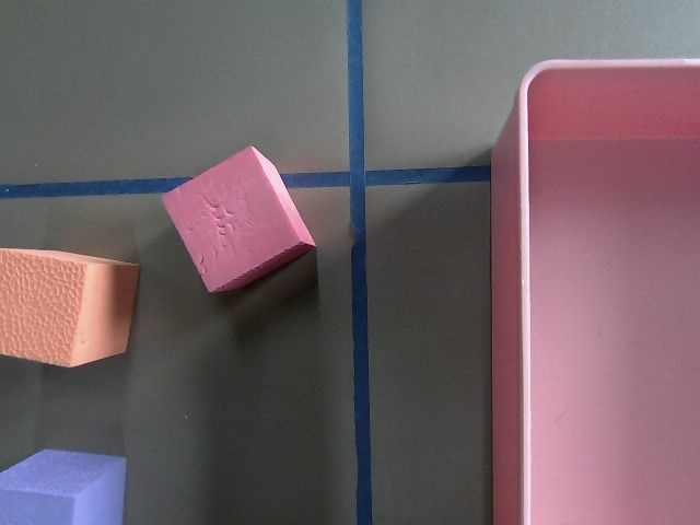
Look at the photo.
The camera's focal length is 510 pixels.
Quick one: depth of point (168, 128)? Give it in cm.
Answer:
34.6
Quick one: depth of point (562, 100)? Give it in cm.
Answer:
26.5
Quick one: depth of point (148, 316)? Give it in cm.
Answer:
34.5
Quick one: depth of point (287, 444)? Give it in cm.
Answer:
33.6
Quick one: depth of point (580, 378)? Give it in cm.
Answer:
32.0
